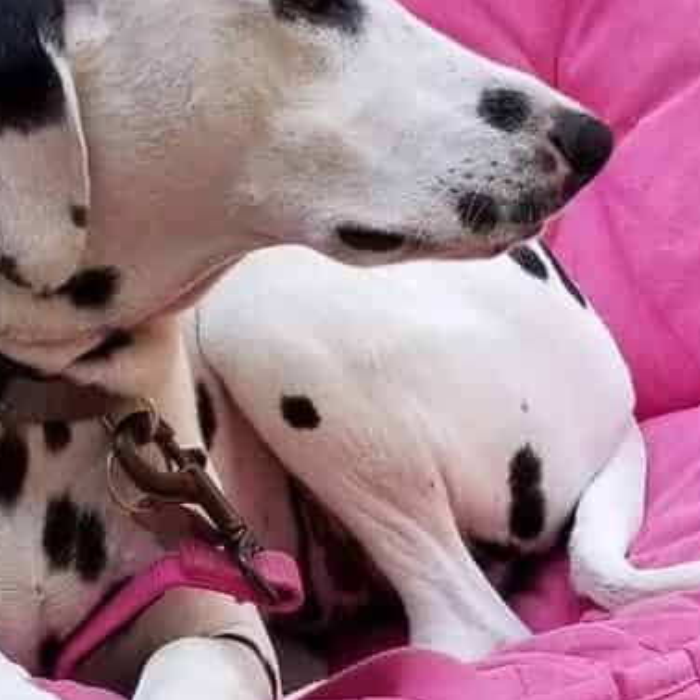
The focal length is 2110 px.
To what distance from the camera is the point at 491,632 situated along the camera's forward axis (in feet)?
6.80

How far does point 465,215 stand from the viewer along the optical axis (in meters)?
1.69

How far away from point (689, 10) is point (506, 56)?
0.83 feet

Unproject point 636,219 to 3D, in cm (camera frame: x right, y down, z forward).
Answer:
(33, -15, 246)

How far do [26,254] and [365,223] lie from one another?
0.28 meters

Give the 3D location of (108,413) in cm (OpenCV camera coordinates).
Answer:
(-21, 5, 180)

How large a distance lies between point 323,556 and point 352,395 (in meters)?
0.23

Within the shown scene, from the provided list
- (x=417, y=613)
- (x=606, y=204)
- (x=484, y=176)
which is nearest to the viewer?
(x=484, y=176)

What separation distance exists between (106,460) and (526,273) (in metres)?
0.60

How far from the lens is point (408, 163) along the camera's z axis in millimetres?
1701

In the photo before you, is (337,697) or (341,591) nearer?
(337,697)

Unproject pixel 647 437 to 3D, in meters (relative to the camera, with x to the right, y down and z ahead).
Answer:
(0.32, 0.10, 2.32)

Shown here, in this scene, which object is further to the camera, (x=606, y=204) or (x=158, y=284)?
(x=606, y=204)

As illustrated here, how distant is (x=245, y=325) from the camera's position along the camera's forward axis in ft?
7.04

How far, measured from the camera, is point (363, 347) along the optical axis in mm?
2146

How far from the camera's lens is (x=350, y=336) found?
215 cm

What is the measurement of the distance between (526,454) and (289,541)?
0.28m

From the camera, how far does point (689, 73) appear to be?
2483mm

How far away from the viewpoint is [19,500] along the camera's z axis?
5.81ft

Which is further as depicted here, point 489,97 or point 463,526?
point 463,526

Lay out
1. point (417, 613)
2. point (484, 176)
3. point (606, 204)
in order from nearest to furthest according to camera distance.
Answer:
1. point (484, 176)
2. point (417, 613)
3. point (606, 204)

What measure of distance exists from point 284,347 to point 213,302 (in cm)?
9

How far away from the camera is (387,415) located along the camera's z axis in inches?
84.1
